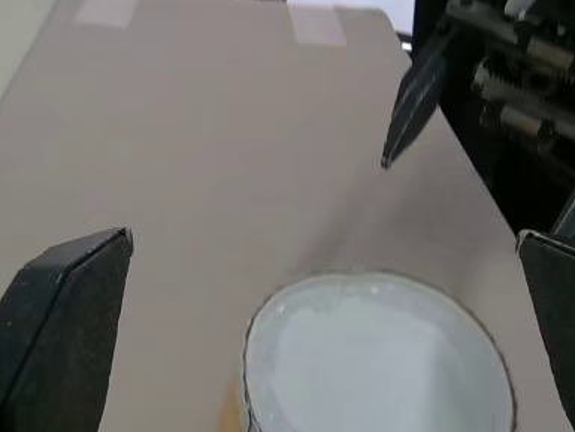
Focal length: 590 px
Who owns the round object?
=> I can't tell who owns it from the photo.
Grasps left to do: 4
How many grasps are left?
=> There are 4 grasps left to do.
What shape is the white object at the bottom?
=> Round
The spot at pixel [294, 238] is further than the point at [372, 426] by how much in mm? Answer in a sentence.
=> In this image, the spot at pixel [294, 238] is behind the point at [372, 426] by roughly 254 millimetres.
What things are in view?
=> A round white-topped object, a pale surface with light tape-like patches, dark gripper fingers and some dark machinery.
